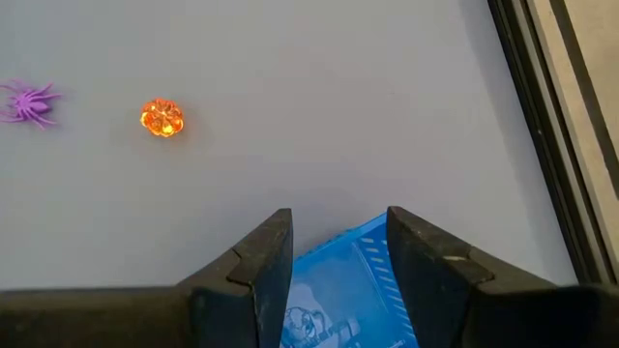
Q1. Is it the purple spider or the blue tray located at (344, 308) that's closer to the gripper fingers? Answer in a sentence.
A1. Of the purple spider and the blue tray, the one with less distance to the fingertips is the blue tray.

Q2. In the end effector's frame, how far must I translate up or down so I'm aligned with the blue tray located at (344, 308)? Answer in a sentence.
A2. In gripper coordinates, the vertical correction needed to align with the blue tray located at (344, 308) is 10.2 cm down.

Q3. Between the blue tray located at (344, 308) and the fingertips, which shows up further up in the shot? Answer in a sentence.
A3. The fingertips are further up in the shot.

